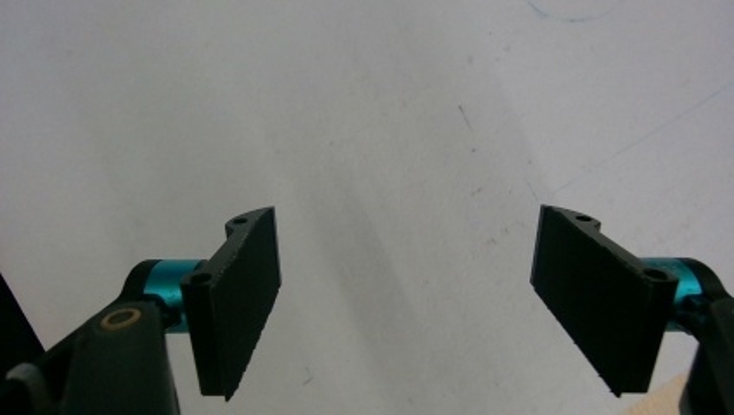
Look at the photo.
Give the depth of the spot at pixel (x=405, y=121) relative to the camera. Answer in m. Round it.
0.20 m
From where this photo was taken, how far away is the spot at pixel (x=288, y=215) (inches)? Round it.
8 in
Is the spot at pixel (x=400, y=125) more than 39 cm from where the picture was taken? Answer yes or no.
no
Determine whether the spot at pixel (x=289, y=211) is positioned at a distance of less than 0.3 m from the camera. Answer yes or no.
yes
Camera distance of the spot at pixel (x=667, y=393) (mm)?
207 mm
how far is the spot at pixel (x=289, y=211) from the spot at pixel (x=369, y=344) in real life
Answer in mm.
80 mm
